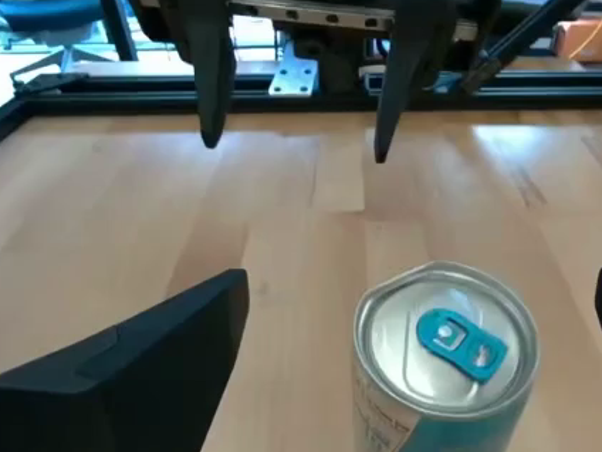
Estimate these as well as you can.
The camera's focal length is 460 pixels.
1. Does the can at (445, 339) lie on the left-hand or right-hand side of the gripper?
Right.
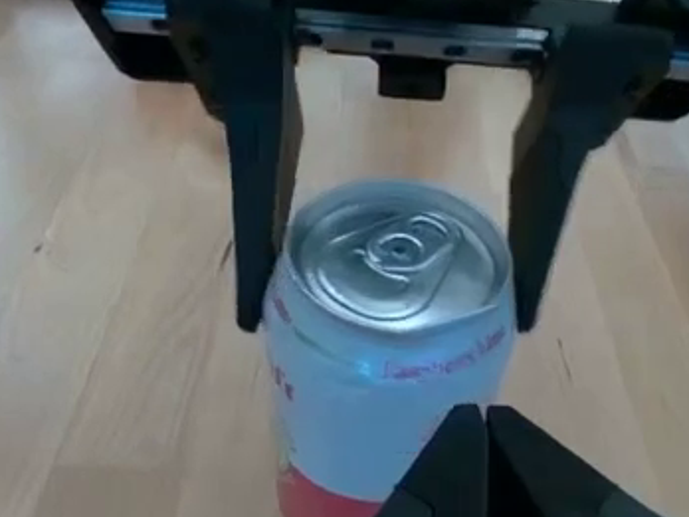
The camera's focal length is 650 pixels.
2. Does the cola can at (389, 306) lie on the left-hand or right-hand side of the gripper?
Left.
